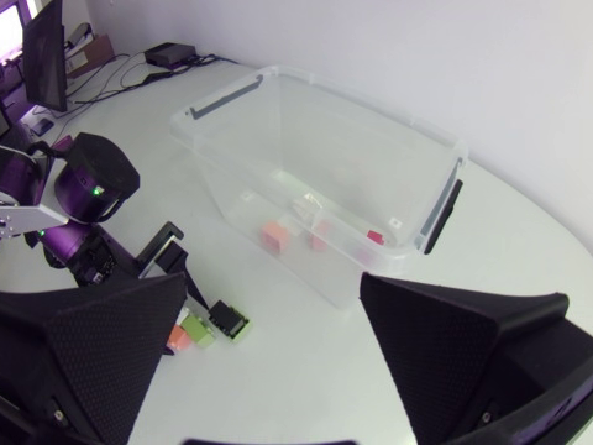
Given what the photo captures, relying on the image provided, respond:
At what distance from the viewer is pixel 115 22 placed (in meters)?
1.193

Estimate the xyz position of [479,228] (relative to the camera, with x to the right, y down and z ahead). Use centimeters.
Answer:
(30.7, 1.3, 39.8)

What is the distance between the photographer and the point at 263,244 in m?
0.361

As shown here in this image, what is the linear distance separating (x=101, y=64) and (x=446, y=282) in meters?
2.395

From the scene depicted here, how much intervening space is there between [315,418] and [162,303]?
260 millimetres

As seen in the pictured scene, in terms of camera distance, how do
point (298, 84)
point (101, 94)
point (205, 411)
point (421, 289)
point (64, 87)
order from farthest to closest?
point (101, 94), point (64, 87), point (298, 84), point (205, 411), point (421, 289)

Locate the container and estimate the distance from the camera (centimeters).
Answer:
[435,211], 19.9 centimeters

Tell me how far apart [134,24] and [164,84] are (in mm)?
863

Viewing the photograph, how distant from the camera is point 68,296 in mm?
45

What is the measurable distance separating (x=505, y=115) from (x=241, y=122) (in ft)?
1.587

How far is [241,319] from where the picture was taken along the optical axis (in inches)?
10.61

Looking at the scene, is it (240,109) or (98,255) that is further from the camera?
(240,109)

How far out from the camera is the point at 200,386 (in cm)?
26.6

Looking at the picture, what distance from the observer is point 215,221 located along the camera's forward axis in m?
0.409

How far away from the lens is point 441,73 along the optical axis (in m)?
0.441

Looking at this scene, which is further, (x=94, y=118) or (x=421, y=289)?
(x=94, y=118)

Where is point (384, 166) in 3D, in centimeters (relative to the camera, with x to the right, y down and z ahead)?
(11.0, -6.9, 33.3)

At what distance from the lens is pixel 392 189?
345 mm
